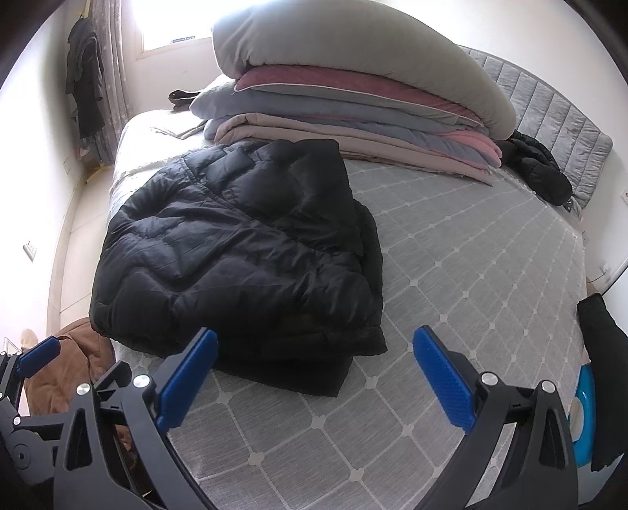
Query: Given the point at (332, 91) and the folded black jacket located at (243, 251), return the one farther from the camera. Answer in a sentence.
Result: Seen from the camera, of the point at (332, 91) and the folded black jacket located at (243, 251) the further one is the point at (332, 91).
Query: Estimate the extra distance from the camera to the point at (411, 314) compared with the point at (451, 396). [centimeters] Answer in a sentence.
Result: The front-to-back separation from the point at (451, 396) back to the point at (411, 314) is 19.8 cm.
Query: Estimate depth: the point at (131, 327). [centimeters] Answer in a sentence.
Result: The point at (131, 327) appears at a camera distance of 14.7 cm.
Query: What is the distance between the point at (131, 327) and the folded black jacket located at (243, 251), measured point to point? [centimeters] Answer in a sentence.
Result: Between the point at (131, 327) and the folded black jacket located at (243, 251), the distance is 11.5 cm.
